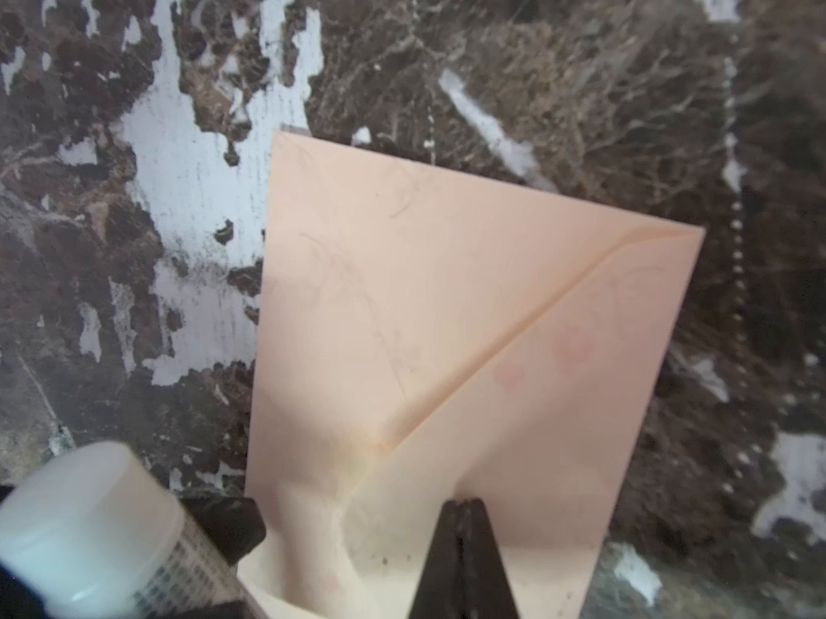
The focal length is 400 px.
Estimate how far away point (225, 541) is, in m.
0.114
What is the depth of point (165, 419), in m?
0.156
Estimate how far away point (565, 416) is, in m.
0.096
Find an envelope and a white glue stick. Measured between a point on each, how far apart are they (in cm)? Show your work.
Envelope: pixel (469, 308), depth ≈ 10.2 cm
White glue stick: pixel (89, 532), depth ≈ 7.7 cm
Gap across the image ≈ 8.3 cm
Depth gap = 10.2 - 7.7 = 2.5 cm
Total distance = √(gap across the image² + depth gap²) = √(8.3² + 2.5²) = 8.7 cm
